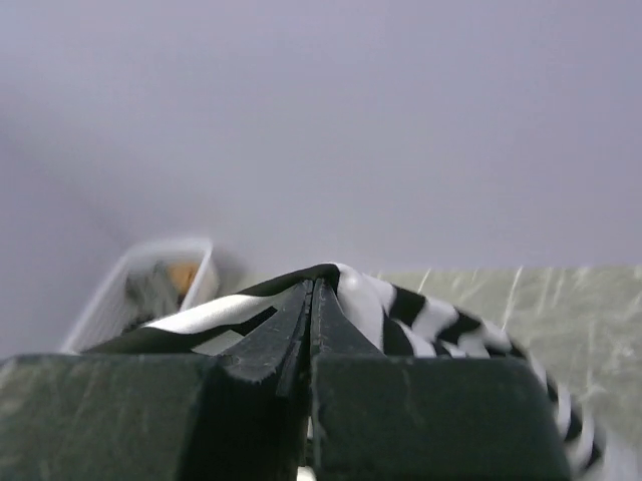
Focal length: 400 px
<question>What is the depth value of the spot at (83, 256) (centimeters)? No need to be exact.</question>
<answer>Depth: 83 centimetres.</answer>
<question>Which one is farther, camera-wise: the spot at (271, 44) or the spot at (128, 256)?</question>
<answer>The more distant is the spot at (128, 256).</answer>
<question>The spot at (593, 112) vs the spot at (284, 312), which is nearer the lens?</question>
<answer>Looks like the spot at (284, 312).</answer>
